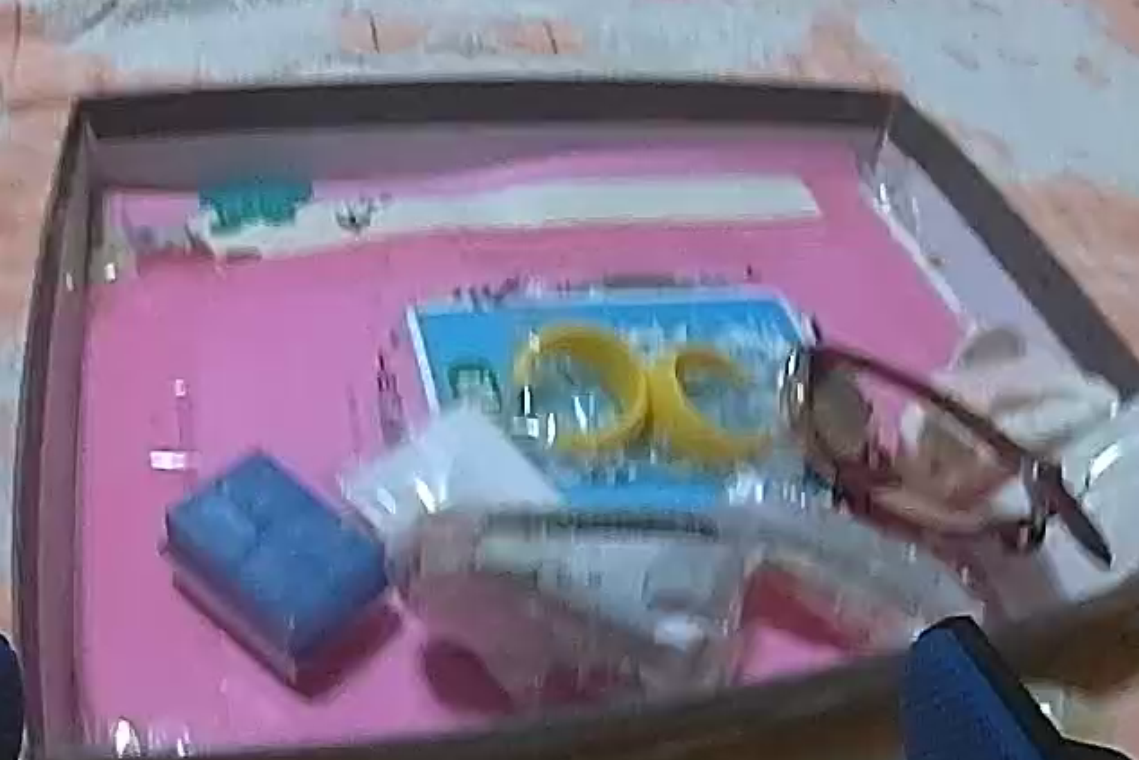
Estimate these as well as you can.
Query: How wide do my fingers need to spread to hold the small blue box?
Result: 4.6 centimeters
